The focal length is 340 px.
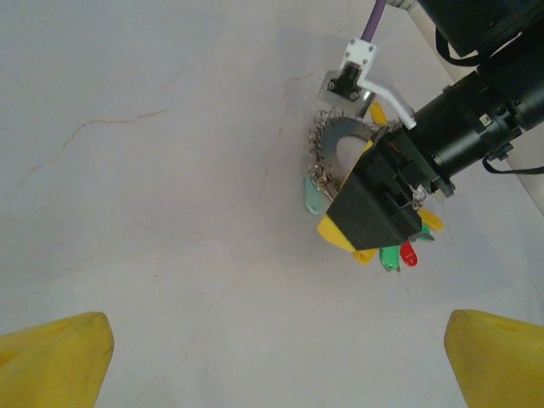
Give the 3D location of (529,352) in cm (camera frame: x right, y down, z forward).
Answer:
(5.2, 3.0, 6.6)

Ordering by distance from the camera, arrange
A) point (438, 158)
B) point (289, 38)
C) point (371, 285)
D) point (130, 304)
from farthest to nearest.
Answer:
point (289, 38)
point (371, 285)
point (438, 158)
point (130, 304)

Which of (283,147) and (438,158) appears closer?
(438,158)

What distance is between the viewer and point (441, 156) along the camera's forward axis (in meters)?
0.236

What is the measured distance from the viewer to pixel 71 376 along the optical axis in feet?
0.256

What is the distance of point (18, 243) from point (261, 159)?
7.96 inches

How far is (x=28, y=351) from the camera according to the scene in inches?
2.78

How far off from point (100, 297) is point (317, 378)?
167 millimetres

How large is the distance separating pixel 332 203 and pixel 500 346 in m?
0.166

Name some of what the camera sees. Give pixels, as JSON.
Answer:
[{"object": "keyring", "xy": [331, 140]}]

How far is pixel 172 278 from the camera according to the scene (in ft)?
0.768

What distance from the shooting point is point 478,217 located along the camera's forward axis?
1.588 ft

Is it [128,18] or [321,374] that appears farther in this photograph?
[128,18]

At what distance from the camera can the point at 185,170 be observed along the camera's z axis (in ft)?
0.915

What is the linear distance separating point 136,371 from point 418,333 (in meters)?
0.258

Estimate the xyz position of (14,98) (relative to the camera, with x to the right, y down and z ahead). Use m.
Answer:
(-0.184, -0.075, 0.236)

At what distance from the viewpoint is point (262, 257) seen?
10.93 inches

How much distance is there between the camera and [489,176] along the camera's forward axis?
56.2 cm
